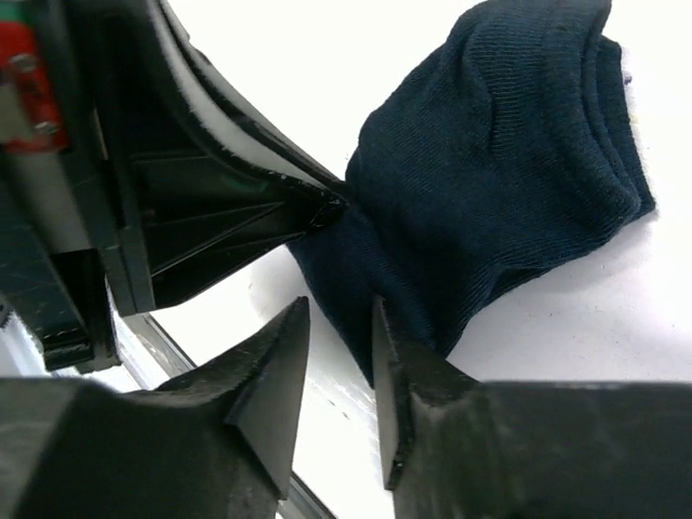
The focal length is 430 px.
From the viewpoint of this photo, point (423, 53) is 175 millimeters away.
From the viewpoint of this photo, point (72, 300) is 99 millimeters away.
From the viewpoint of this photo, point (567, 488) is 29 millimeters away.
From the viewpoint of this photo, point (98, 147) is 72 millimeters away.
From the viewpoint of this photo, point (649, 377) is 118 millimeters away.
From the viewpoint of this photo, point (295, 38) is 215 millimeters away.
